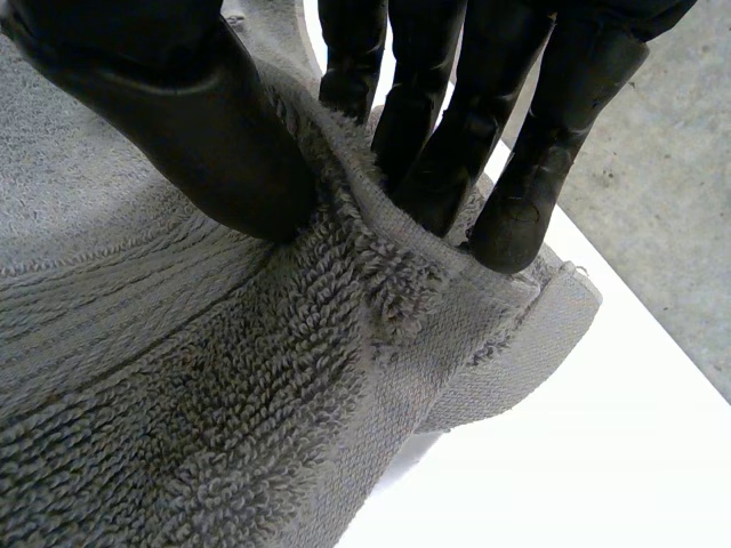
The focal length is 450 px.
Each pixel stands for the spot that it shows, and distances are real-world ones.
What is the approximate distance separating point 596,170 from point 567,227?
9.2 cm

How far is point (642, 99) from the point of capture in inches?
22.92

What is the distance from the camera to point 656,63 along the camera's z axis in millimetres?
567

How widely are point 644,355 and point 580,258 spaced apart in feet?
0.470

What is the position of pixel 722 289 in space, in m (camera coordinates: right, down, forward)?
(0.464, 0.025, 0.573)

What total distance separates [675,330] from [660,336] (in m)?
0.056

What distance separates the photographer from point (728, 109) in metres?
0.536

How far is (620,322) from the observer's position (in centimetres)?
52.3

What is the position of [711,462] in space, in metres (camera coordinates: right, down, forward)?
(0.326, 0.180, 0.417)

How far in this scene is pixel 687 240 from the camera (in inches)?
23.01

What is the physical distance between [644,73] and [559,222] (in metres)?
0.214

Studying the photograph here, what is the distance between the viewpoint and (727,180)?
54.9cm

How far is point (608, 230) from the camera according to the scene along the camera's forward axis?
0.636 meters

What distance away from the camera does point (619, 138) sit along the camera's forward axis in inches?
23.86

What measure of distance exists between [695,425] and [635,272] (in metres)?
0.235

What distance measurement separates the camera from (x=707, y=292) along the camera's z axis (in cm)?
58.2

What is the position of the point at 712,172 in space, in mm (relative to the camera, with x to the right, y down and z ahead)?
(437, -122, 555)

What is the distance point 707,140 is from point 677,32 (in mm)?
138
